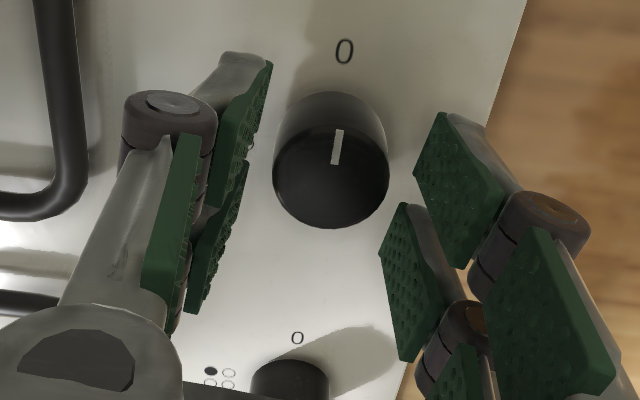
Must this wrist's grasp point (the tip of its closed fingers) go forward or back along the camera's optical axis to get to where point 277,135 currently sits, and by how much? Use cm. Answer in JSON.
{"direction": "forward", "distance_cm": 2.0}

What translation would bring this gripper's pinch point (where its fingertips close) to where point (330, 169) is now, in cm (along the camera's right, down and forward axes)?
(0.0, -0.7, 0.7)

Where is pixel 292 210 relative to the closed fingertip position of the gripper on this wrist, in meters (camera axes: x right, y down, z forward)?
(-0.011, 0.004, 0.014)

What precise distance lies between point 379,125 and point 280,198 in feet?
0.123

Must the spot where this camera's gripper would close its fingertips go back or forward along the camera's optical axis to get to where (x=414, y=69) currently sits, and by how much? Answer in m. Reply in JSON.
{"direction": "forward", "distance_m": 0.021}

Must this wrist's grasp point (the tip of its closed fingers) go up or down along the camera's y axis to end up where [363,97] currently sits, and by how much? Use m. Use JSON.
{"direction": "up", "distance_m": 0.031}

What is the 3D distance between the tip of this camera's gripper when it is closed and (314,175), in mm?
11

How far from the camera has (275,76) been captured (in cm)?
15.2

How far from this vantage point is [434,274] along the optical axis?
121mm

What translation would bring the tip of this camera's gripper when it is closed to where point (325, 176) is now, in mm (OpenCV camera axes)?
(-1, -5, 8)

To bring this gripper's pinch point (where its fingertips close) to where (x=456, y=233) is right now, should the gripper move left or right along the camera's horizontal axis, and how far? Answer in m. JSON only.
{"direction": "right", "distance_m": 0.026}

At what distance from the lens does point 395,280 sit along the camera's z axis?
13.6 centimetres

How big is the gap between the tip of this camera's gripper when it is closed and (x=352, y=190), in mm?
12

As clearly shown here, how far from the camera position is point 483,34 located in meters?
0.144

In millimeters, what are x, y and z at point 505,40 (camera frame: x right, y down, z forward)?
(55, -47, 145)

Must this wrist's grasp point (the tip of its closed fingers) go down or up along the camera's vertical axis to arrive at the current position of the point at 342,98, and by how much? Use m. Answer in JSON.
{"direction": "up", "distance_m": 0.029}

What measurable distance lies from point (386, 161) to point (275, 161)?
0.031 metres

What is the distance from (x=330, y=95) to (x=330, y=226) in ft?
0.131

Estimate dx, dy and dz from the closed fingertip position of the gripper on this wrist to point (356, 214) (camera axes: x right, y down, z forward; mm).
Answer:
(8, 6, 14)

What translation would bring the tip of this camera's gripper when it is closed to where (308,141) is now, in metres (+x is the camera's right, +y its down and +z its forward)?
(-0.006, -0.014, 0.003)
